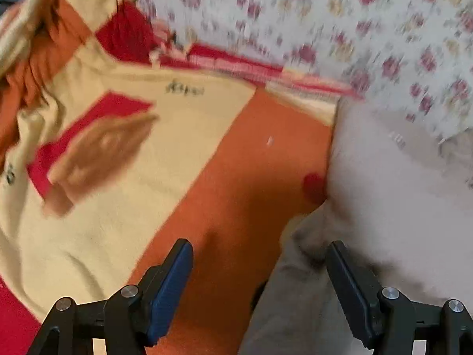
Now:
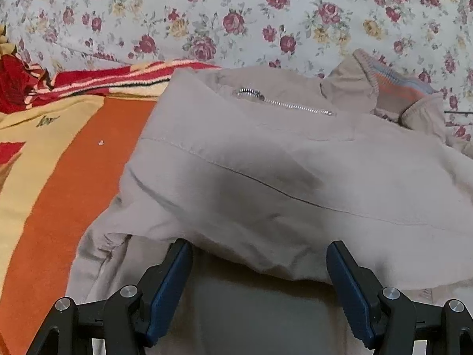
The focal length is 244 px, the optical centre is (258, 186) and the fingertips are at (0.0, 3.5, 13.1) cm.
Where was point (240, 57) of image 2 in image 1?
[387, 100]
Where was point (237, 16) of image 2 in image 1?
[395, 63]
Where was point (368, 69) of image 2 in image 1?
out of view
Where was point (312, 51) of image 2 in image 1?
[440, 116]
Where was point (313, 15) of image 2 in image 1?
[450, 86]
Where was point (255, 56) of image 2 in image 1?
[399, 105]
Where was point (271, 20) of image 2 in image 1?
[419, 79]
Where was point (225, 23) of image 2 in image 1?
[384, 66]
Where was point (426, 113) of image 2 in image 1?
out of view
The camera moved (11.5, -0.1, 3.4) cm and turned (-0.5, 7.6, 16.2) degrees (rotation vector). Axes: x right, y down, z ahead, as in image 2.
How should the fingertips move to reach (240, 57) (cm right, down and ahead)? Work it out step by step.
Match in image 1: (387, 100)
Lens distortion: too large to triangulate
Depth ≈ 25.7 cm
Right of the camera ≈ -2.2 cm
Down from the camera ≈ -15.1 cm
From the fingertips = (right, down, depth) - fingertips = (-2.2, -15.1, 25.7) - (0.0, 3.5, 13.1) = (-2.2, -18.6, 12.6) cm
Between the fingers? no
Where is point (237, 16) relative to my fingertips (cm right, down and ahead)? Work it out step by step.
Match in image 1: (395, 63)
Lens distortion: too large to triangulate
Depth ≈ 23.1 cm
Right of the camera ≈ -2.5 cm
Down from the camera ≈ -19.7 cm
From the fingertips = (right, down, depth) - fingertips = (-2.5, -19.7, 23.1) - (0.0, 3.5, 13.1) = (-2.5, -23.2, 10.0) cm
Between the fingers? no
